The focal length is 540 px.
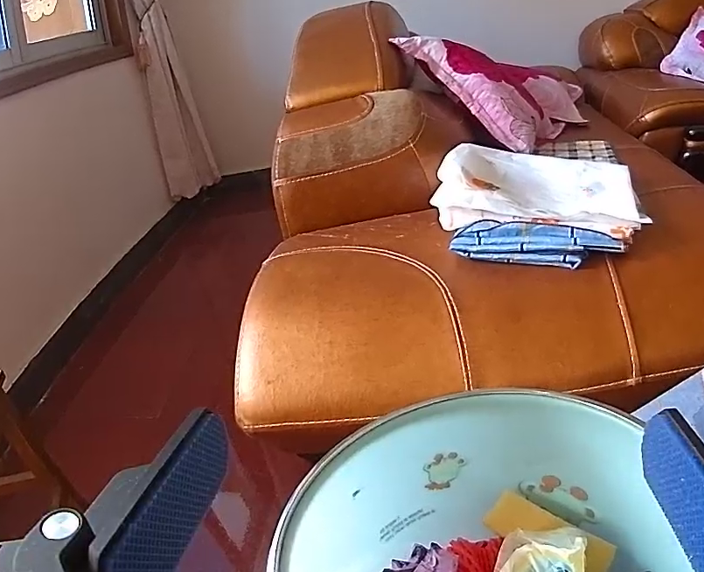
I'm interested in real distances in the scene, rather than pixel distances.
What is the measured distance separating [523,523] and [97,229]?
1938 millimetres

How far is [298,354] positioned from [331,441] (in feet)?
0.465

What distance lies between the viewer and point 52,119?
1.604 metres

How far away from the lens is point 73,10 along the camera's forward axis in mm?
1915

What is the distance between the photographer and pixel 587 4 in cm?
211.6

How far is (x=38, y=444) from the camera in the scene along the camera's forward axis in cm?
81.1

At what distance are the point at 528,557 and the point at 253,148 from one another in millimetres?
2558

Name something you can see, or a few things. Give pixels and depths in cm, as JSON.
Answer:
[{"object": "pale green bowl", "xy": [346, 498], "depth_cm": 29.9}]

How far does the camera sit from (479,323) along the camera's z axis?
78.6 centimetres

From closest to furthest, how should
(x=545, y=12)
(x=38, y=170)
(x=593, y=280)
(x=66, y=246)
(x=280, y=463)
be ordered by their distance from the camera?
(x=593, y=280), (x=280, y=463), (x=38, y=170), (x=66, y=246), (x=545, y=12)

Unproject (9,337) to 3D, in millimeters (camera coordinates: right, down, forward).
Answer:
(-1033, 158, 1373)

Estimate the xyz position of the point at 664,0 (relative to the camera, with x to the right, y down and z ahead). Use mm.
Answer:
(1352, -1287, 1868)

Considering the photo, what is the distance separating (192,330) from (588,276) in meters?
1.284

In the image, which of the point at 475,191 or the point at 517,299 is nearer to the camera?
the point at 517,299

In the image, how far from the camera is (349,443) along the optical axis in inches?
11.64

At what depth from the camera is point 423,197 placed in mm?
1113

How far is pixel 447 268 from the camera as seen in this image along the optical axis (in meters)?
0.878

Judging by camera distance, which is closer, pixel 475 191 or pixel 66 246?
pixel 475 191
